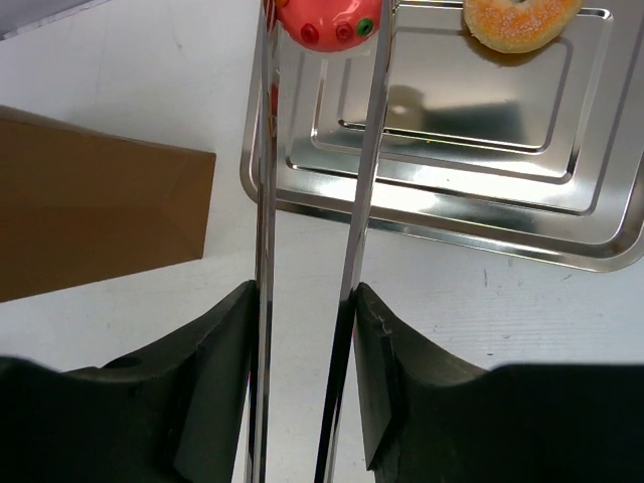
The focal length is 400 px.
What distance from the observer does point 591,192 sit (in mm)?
311

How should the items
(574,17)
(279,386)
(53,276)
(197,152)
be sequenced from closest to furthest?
(53,276) → (574,17) → (197,152) → (279,386)

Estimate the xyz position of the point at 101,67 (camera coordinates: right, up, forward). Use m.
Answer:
(-0.240, 0.195, 0.422)

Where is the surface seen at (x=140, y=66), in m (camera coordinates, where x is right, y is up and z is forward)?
(-0.191, 0.190, 0.410)

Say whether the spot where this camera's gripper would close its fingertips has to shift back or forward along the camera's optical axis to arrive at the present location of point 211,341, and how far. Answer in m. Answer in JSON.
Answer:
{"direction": "back", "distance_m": 0.060}

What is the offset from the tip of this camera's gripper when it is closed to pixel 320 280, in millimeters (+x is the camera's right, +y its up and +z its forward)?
(4, -15, 236)

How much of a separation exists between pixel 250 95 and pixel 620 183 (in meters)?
0.323

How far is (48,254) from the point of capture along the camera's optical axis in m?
0.246

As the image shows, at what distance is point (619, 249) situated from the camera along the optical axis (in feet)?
1.000

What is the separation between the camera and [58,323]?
0.486 metres

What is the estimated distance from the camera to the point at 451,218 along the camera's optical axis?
34.3 cm

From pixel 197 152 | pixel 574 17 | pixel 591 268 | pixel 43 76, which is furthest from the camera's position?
pixel 43 76

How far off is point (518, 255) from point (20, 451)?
354mm

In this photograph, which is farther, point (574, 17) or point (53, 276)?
point (574, 17)

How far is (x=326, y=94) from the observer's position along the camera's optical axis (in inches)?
14.15

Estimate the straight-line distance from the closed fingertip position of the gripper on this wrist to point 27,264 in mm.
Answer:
190

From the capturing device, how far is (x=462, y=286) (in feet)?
1.146

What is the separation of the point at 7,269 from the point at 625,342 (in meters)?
0.443

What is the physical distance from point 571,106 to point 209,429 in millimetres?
349

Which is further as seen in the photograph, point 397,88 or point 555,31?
point 397,88

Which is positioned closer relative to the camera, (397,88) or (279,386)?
(397,88)

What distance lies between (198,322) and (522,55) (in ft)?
1.093

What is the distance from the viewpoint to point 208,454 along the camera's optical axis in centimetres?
8.0

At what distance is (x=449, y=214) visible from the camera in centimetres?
34.3

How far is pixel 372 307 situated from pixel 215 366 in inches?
1.94

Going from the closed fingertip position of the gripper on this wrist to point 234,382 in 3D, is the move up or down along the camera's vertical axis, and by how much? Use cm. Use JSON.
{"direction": "down", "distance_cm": 1.8}

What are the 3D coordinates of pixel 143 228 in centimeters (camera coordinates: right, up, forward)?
(-14.8, 1.5, 32.3)
